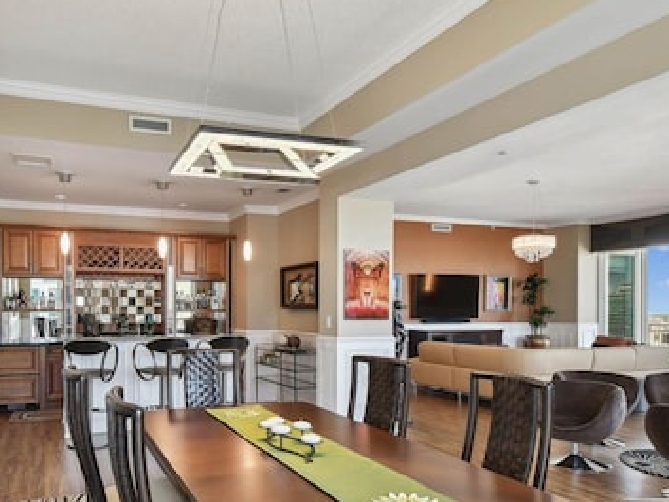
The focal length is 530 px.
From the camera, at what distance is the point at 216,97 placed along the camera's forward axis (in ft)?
15.2

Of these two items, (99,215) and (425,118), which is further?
(99,215)

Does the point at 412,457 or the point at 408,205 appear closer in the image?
the point at 412,457

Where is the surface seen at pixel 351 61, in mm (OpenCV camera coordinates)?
(81, -1389, 4193)

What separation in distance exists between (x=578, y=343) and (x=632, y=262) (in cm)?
178

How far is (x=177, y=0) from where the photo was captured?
3.23 meters

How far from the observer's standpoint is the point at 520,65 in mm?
3544

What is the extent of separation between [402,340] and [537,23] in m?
6.84

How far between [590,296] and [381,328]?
6767mm

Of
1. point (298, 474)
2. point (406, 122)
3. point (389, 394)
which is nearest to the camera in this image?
point (298, 474)

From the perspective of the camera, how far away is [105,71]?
13.2 feet

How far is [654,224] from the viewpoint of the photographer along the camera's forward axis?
10.1 meters

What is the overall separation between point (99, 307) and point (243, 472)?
6665 mm

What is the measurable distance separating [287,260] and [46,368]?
357 centimetres

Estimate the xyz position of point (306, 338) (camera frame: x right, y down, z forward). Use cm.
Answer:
(-40, 112, 669)

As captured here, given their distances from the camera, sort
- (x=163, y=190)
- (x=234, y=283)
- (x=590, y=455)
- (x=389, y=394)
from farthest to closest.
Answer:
(x=234, y=283)
(x=163, y=190)
(x=590, y=455)
(x=389, y=394)

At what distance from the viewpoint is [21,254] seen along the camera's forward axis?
6768 millimetres

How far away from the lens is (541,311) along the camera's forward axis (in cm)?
1095

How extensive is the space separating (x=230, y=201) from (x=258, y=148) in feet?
15.6

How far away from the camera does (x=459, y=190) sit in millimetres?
8181

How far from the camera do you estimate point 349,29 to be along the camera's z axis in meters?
3.74

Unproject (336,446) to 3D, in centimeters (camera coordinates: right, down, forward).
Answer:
(0, 86, 229)

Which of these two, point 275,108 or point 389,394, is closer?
point 389,394
